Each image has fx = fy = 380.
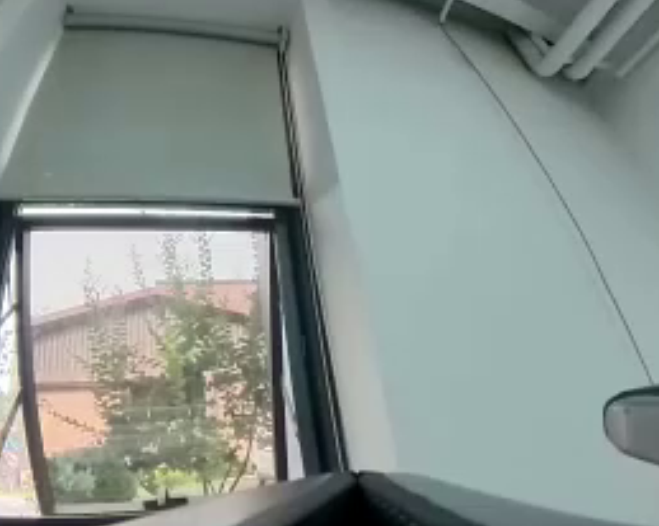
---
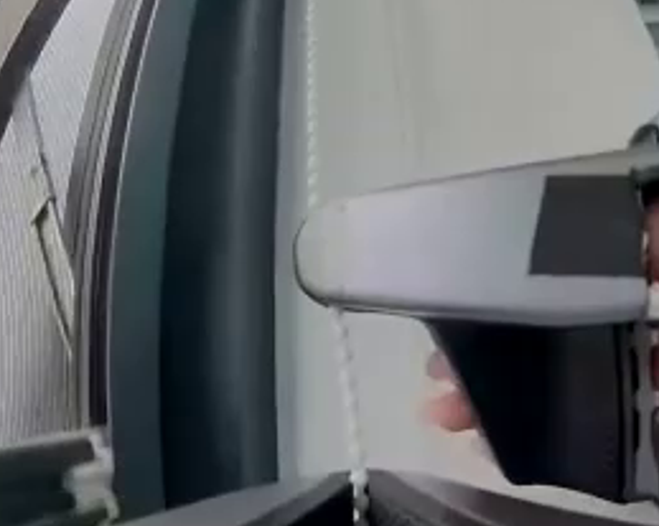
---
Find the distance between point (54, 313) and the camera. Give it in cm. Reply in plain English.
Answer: I'd say 21.0 cm.
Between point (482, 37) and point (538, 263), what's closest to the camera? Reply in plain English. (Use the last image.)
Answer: Looks like point (538, 263).
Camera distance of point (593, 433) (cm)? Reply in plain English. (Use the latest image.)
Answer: Roughly 9.2 cm.
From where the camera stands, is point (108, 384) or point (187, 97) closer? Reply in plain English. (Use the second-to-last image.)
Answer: Point (108, 384) is in front.
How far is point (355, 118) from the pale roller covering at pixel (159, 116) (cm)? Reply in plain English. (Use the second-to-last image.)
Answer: approx 53.6 cm
